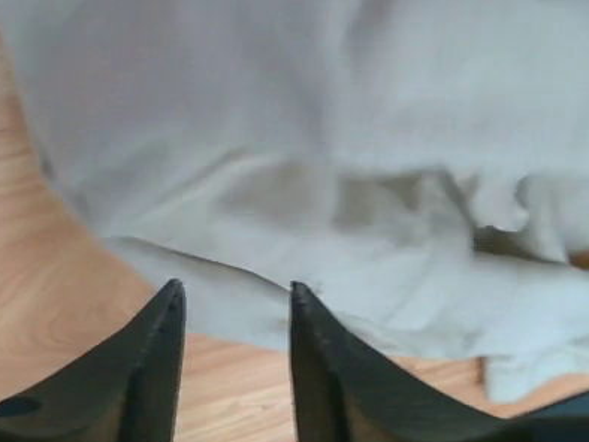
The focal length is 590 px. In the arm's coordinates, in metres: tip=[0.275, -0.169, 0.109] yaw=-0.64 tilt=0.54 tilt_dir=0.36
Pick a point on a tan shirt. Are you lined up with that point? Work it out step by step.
Tan shirt: at (245, 79)
Spot straight below the gripper: (179, 200)
Offset right in the image ≈ 0.023 m
Offset up in the image ≈ 0.042 m
Image right, in the arm's axes = (cos(yaw), sin(yaw)) = (cos(-0.64), sin(-0.64)) = (0.802, -0.597)
Image up, in the arm's axes = (-sin(yaw), cos(yaw)) = (0.597, 0.802)
Move = offset right · image right + offset up · image up = 0.023 · (0.802, -0.597) + 0.042 · (0.597, 0.802) = (0.044, 0.020) m
Goal = tip + move = (0.275, -0.169) + (0.044, 0.020) = (0.319, -0.149) m
Length of the move = √(0.044² + 0.020²) = 0.048 m
Lined up (within 0.02 m)? 0.048 ≥ 0.02, so no
